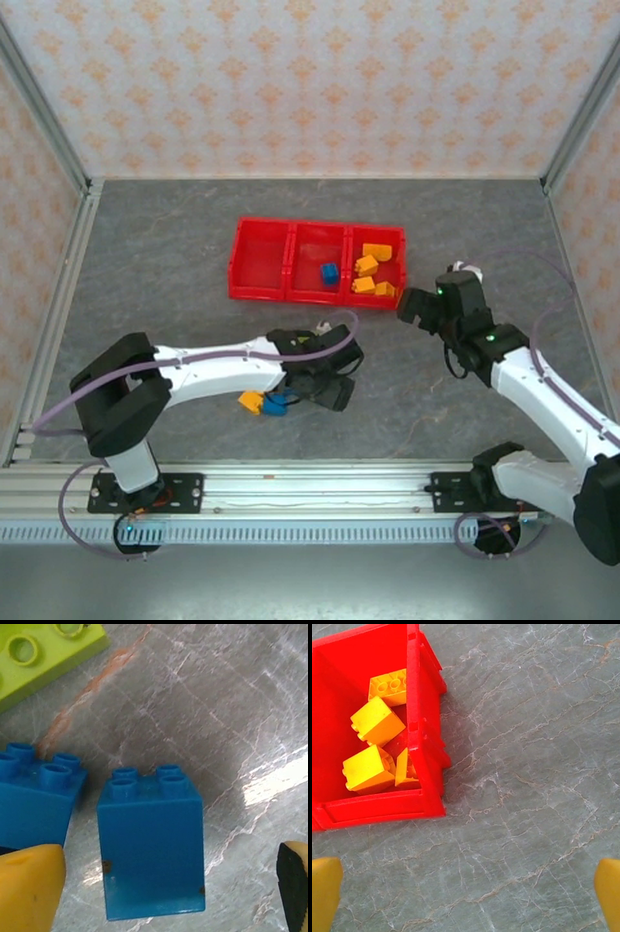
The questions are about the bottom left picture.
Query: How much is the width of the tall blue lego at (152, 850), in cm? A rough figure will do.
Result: 3 centimetres
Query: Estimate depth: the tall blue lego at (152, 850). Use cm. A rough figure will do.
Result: 9 centimetres
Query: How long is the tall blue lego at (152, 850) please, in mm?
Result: 47 millimetres
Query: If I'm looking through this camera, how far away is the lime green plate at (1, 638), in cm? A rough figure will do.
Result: 9 centimetres
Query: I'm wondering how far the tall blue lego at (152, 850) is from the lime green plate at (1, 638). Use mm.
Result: 78 millimetres
